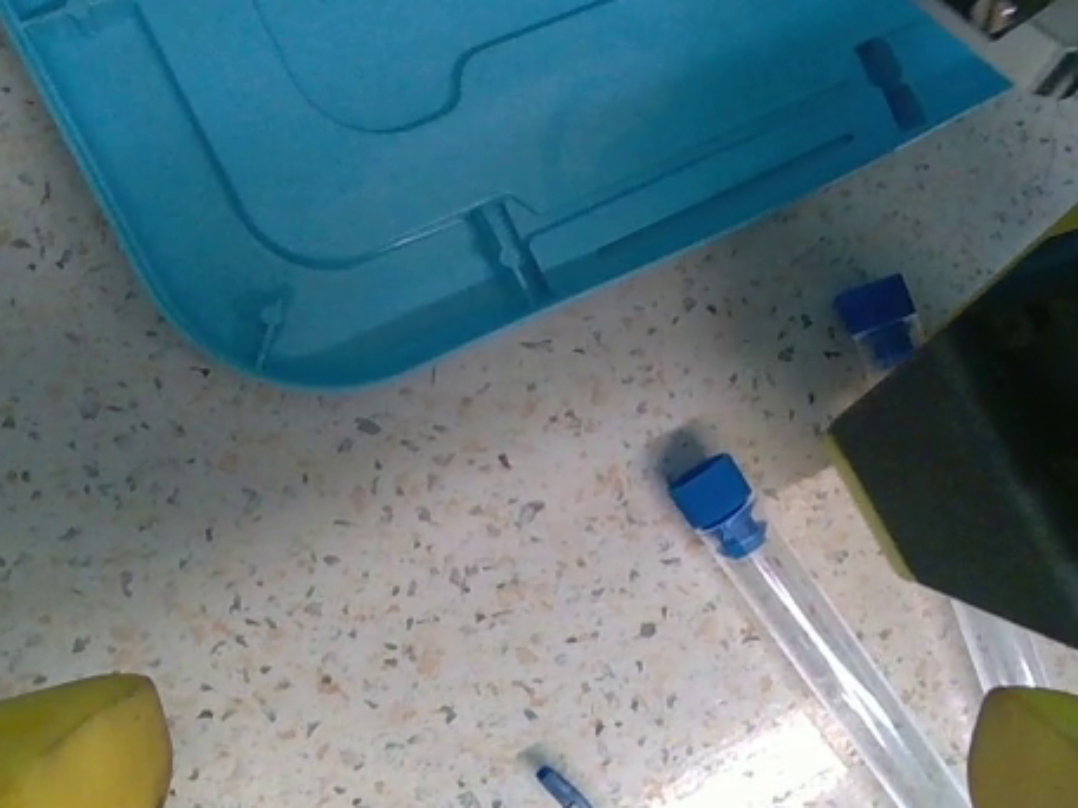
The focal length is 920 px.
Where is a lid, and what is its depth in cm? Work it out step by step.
Position in the image: (388, 95)
Endpoints: (53, 108), (963, 108)
Apparent size = 963 - 53 = 910 px
True size ≈ 20.1 cm
Distance from the camera = focal length * true size / apparent size = 920 * 20.1 / 910 = 20.3 cm
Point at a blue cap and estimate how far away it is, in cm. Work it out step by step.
Position in the image: (712, 492)
Endpoints: (695, 468), (750, 550)
Apparent size = sqrt((750 - 695)^2 + (550 - 468)^2) = 99 px
True size ≈ 2.1 cm
Distance from the camera = focal length * true size / apparent size = 920 * 2.1 / 99 = 19.5 cm
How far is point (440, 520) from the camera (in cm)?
19.1
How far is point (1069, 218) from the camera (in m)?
0.176
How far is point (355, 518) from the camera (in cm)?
18.6
